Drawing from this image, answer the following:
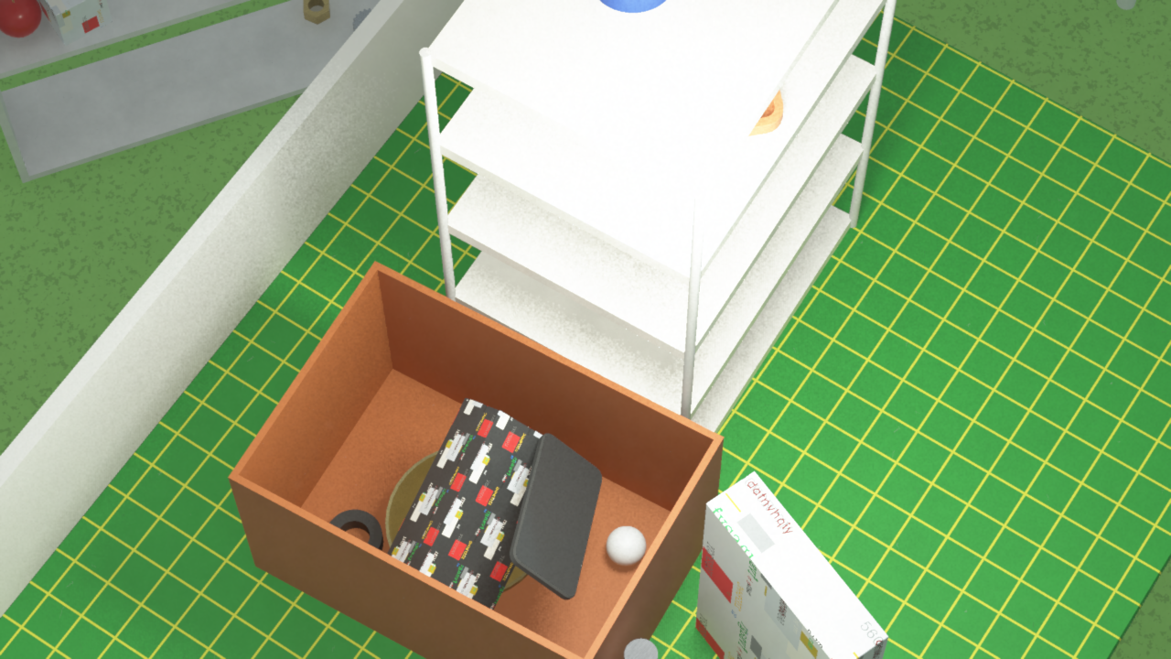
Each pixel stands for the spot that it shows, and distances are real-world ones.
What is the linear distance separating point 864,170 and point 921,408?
0.822 ft

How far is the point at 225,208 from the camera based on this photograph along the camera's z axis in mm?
2619

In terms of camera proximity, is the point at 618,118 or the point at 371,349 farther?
the point at 371,349

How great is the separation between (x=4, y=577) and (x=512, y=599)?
0.496 meters

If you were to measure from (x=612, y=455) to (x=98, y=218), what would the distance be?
1459 mm

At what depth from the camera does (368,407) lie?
274.0cm

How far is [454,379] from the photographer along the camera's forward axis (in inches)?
106.13

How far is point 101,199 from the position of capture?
388.8cm

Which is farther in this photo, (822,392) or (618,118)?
(822,392)

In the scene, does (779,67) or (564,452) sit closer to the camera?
(779,67)

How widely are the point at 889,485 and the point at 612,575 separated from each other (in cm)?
29.7

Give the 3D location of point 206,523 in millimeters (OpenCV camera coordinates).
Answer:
(-381, 194, 2686)

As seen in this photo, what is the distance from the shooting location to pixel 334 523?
104.80 inches

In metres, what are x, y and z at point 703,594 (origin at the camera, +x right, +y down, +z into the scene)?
(0.112, 0.251, 2.536)

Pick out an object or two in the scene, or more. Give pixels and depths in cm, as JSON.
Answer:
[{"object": "phone", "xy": [556, 517], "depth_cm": 248.6}]

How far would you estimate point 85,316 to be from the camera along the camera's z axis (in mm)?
3801

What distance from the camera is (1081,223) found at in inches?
111.70

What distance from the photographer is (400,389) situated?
2.749m
